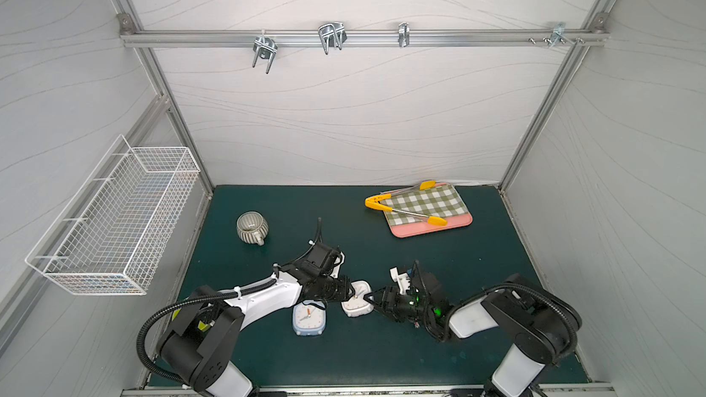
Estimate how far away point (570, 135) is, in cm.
92.5
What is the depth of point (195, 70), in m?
0.906
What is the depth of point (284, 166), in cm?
118.3
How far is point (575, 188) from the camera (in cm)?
87.4
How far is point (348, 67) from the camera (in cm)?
91.5
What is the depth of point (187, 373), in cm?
43.8
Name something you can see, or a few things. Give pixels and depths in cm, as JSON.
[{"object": "aluminium crossbar", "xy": [338, 36], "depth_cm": 75.7}, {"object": "pink tray checkered cloth", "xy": [414, 211], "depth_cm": 115.4}, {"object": "white wire basket", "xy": [114, 233], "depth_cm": 69.6}, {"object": "yellow steel tongs", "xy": [372, 202], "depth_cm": 115.1}]
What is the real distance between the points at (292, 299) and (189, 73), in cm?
75.1
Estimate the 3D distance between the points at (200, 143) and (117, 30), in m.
0.386
